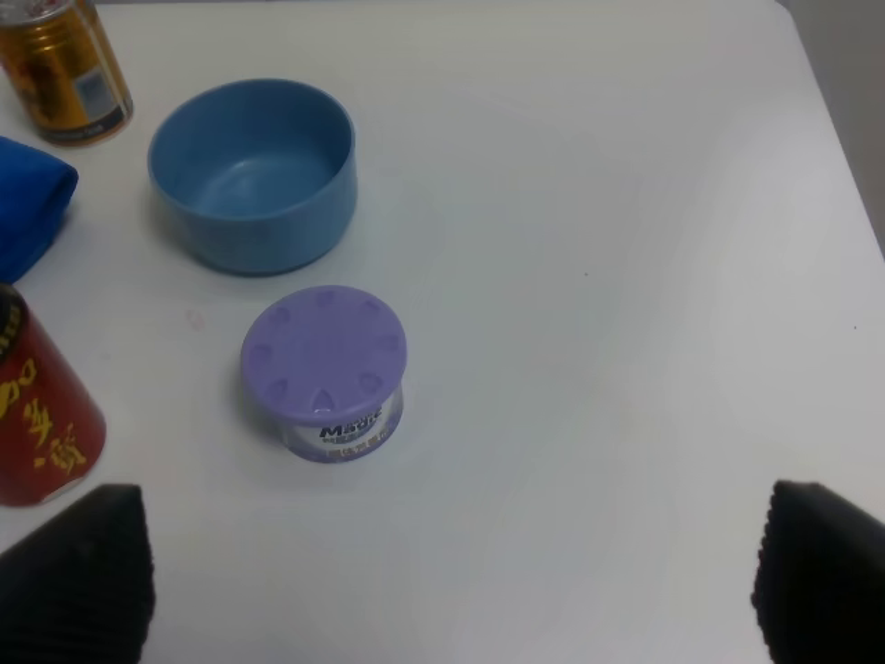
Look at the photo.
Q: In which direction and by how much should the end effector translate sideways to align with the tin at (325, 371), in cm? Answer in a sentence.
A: To be in line with the tin at (325, 371), the fingertips should slide 5.0 cm left.
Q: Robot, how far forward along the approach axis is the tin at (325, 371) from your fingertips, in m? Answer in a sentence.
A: Along the tool axis, the tin at (325, 371) sits beyond the tool tip by 0.250 m.
